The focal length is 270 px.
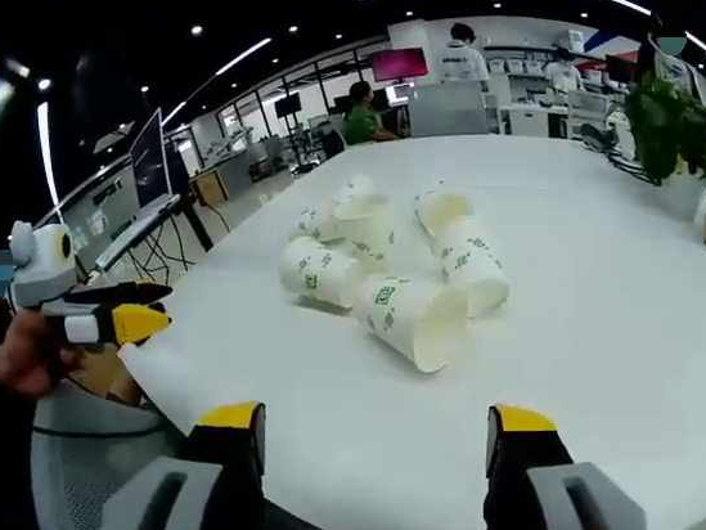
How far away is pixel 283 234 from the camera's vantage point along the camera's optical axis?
53.4cm

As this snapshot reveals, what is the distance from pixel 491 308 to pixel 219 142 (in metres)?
5.250

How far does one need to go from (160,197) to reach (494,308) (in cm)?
75.8

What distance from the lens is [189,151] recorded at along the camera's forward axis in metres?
4.804

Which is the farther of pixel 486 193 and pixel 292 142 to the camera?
pixel 292 142

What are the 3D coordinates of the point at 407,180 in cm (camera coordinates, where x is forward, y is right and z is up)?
(60.9, 12.6, 20.1)

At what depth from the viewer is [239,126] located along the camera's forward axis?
475.3 centimetres

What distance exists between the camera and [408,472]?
144 millimetres

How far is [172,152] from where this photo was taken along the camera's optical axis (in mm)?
4557

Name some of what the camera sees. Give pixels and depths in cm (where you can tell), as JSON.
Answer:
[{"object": "potted plant", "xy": [668, 124]}, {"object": "cup", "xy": [412, 322], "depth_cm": 19.6}]

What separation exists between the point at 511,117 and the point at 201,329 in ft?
8.635

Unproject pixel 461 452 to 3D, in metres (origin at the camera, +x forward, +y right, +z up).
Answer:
(0.145, 0.074, -0.132)

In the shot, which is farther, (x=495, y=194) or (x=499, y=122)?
(x=499, y=122)

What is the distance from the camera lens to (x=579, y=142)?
2.304ft

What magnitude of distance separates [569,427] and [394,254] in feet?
0.979

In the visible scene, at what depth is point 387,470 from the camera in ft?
0.492

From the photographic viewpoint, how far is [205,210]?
428.0 cm

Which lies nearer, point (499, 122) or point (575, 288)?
point (575, 288)
